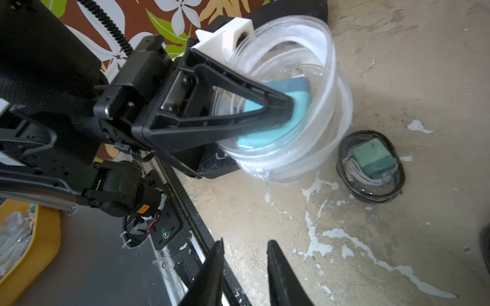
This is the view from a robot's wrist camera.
Which direction of camera yaw, right or left, would take the black-rimmed pouch farther from the middle of the image?
(A) left (B) right
Answer:
(A)
In a 1x2 grid whose cells are indexed by decreasing x, which cell contains the black-rimmed pouch, column 0 or column 1?
(A) column 1 (B) column 0
Answer:
(B)
If a point cloud filter discards everything nearer than a cutoff distance, which of the teal plug or the black-rimmed pouch could survive while the other is cut?
(A) the teal plug (B) the black-rimmed pouch
Answer:
(B)
Which of the teal plug or the black-rimmed pouch could a straight wire from the camera reach only using the longer length?
(A) the black-rimmed pouch (B) the teal plug
Answer:
(A)
